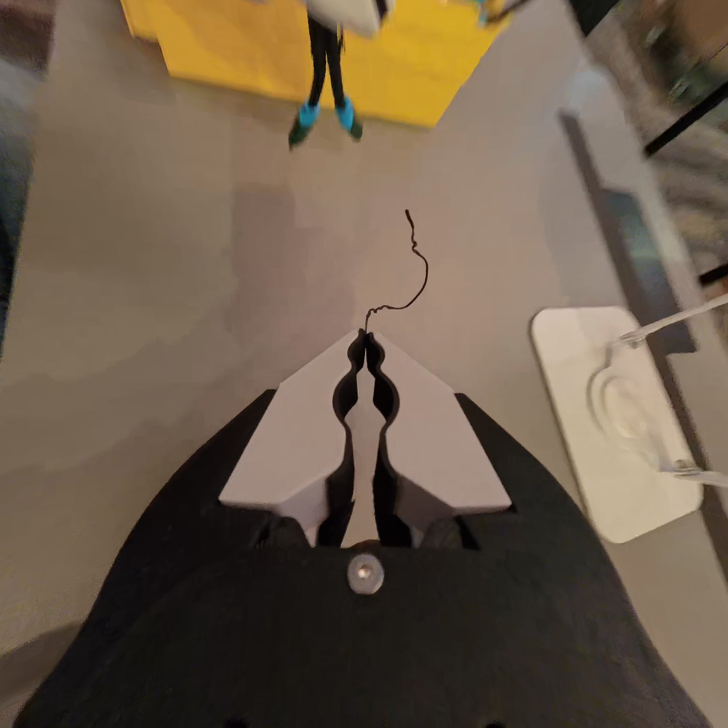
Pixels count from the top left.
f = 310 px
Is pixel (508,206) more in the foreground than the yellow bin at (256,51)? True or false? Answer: false
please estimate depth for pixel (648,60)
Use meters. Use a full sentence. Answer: Pixel (648,60) appears at a camera distance of 2.555 meters.
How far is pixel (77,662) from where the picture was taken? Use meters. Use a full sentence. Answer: The camera sees pixel (77,662) at a depth of 0.043 meters.
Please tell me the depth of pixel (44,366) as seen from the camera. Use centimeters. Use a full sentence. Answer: Looking through the camera, pixel (44,366) is about 17.9 centimeters away.
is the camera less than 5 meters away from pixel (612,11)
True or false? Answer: true
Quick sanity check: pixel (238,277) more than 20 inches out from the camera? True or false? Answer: false
